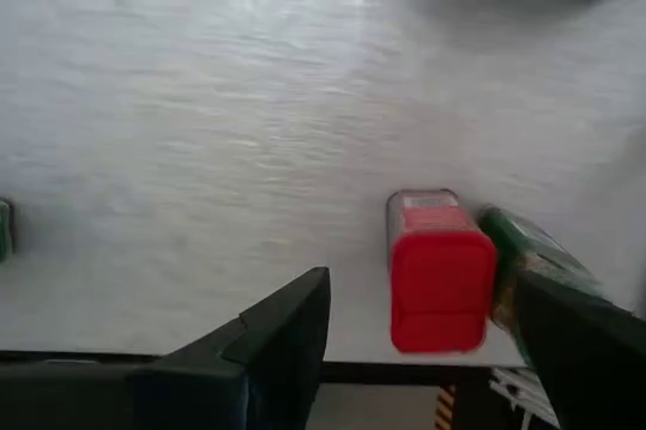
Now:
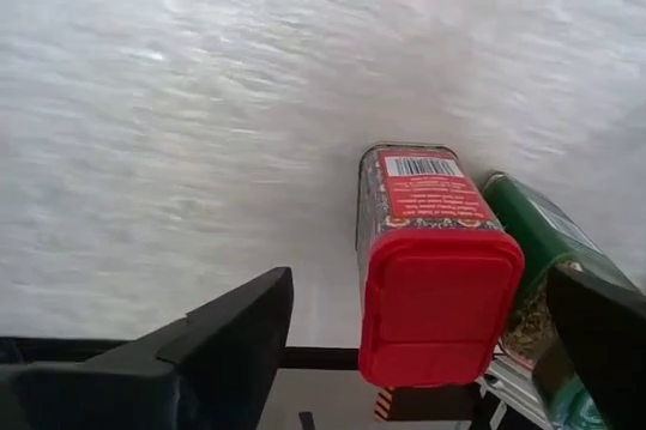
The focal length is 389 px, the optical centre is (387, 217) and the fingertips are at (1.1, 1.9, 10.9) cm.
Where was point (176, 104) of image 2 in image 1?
[263, 173]
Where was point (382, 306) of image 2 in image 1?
[402, 288]
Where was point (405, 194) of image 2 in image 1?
[415, 214]
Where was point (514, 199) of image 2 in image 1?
[499, 221]
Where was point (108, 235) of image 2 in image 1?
[210, 269]
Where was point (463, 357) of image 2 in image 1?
[463, 325]
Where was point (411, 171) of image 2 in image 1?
[421, 204]
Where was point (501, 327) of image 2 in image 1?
[488, 301]
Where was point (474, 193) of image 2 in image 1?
[464, 213]
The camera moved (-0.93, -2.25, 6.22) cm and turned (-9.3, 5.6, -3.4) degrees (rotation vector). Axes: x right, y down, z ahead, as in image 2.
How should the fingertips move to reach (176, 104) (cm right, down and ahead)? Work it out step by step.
Same point in image 1: (263, 173)
Lens distortion: small
With the camera's turn undone = (263, 173) rotated by (9.3, -5.6, 3.4) degrees = (219, 95)
Shift in x = 219 - 176 = 43 px
Pixels from centre = 219 - 387 = -168 px
Depth = (focal length * move right - pixels from centre * move ahead) / shift = (389 * (-0.93) - (-168) * 6.22) / 43 = (-361.77 - (-1044.96)) / 43 = 683.19 / 43 = 15.9 cm
Right of the camera = (x - centre x) * depth / focal length = (176 - 387) * 15.9 / 389 = -8.6 cm
Down from the camera = (y - centre y) * depth / focal length = (104 - 217) * 15.9 / 389 = -4.6 cm
Offset = (right, down, depth) - fingertips = (-8.6, -4.6, 15.9) - (1.1, 1.9, 10.9) = (-9.7, -6.5, 5.0) cm
Would the fingertips close on that exact spot? no
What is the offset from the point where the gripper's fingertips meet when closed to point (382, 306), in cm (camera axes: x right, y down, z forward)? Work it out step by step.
Same point in image 1: (402, 288)
Lens distortion: small
With the camera's turn undone = (402, 288) rotated by (9.3, -5.6, 3.4) degrees = (362, 224)
Shift in y = 224 - 306 = -82 px
Pixels from centre = 224 - 217 = 7 px
Depth = (focal length * move down - pixels from centre * move ahead) / shift = (389 * (-2.25) - 7 * 6.22) / (-82) = (-875.25 - 43.54) / (-82) = -918.79 / (-82) = 11.2 cm
Right of the camera = (x - centre x) * depth / focal length = (382 - 387) * 11.2 / 389 = -0.1 cm
Down from the camera = (y - centre y) * depth / focal length = (306 - 217) * 11.2 / 389 = 2.6 cm
Offset = (right, down, depth) - fingertips = (-0.1, 2.6, 11.2) - (1.1, 1.9, 10.9) = (-1.2, 0.7, 0.3) cm
Would the fingertips close on that exact spot? yes
